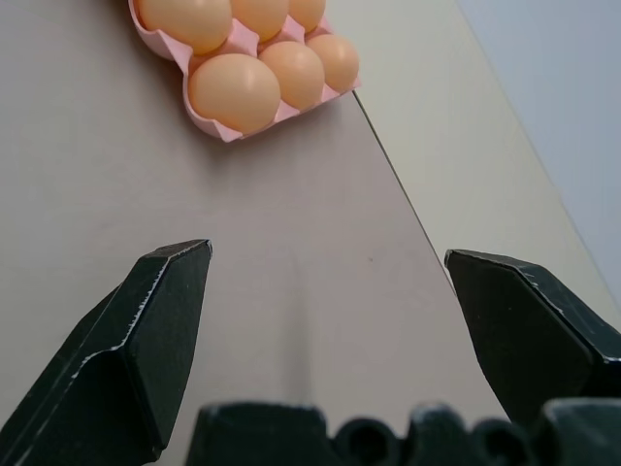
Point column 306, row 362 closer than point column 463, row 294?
no

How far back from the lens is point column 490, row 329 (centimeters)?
8.1 cm

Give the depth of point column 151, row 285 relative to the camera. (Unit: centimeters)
6.8 cm

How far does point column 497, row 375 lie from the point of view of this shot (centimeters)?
7.8 cm

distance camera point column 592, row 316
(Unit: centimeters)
6.3 cm

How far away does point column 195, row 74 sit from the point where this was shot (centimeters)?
18.5 cm

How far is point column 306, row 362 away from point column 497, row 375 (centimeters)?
12.3 cm

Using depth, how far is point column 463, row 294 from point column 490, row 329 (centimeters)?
1.5 cm

